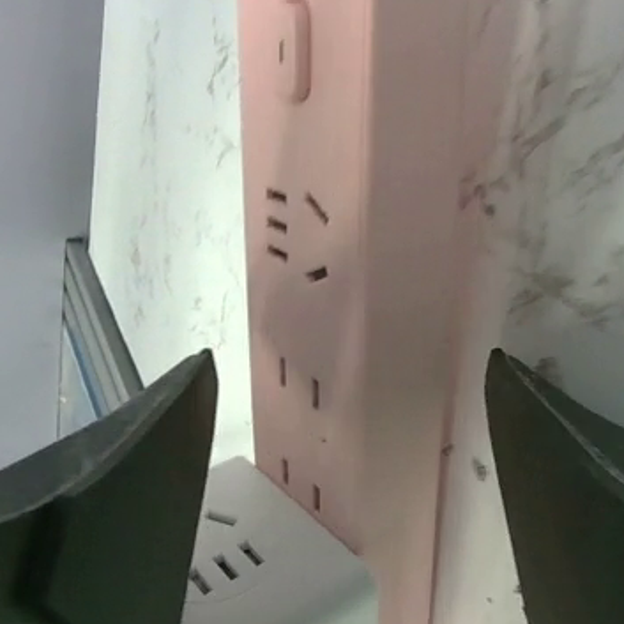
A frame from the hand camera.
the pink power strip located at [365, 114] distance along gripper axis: 1.5 cm
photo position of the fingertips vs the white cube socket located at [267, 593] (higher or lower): higher
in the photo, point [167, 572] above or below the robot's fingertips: below
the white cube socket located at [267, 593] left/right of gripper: left
